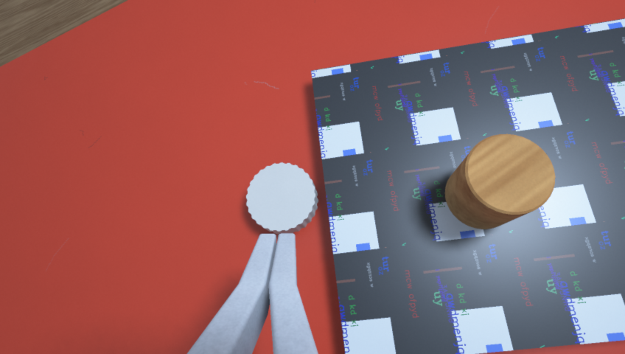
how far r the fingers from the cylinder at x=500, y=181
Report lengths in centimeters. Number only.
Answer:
9.0
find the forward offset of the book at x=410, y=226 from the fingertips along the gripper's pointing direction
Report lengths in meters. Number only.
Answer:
0.043
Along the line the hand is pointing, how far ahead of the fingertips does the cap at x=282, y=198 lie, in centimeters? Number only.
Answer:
5.9
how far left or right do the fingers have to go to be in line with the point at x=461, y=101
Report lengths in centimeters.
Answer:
right: 9.2
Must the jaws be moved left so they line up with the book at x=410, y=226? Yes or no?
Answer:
no
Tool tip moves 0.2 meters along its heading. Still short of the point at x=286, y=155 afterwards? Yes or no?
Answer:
no
